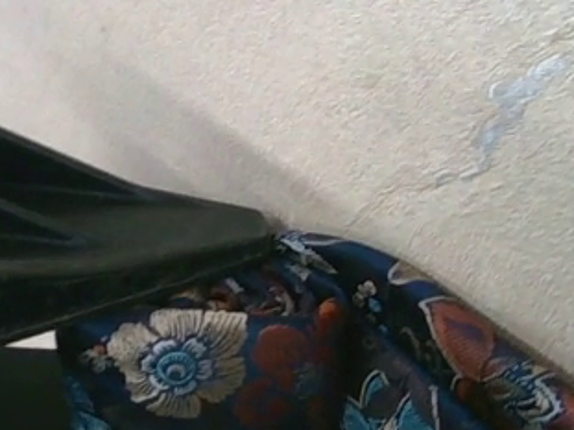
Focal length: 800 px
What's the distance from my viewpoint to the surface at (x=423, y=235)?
14.0 cm
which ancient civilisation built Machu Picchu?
The Inca built Machu Picchu in the 15th century.
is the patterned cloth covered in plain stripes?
No, it has flowers on it.
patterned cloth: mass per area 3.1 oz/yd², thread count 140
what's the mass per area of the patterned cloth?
3.1 oz/yd²
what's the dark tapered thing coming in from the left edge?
That's a finger of the gripper.
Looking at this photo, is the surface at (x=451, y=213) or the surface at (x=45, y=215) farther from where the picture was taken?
the surface at (x=45, y=215)
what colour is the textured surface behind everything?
It's a pale cream or off-white.
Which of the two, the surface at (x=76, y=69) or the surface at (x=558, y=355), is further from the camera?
the surface at (x=76, y=69)
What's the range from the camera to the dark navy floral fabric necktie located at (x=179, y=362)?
13.6 cm
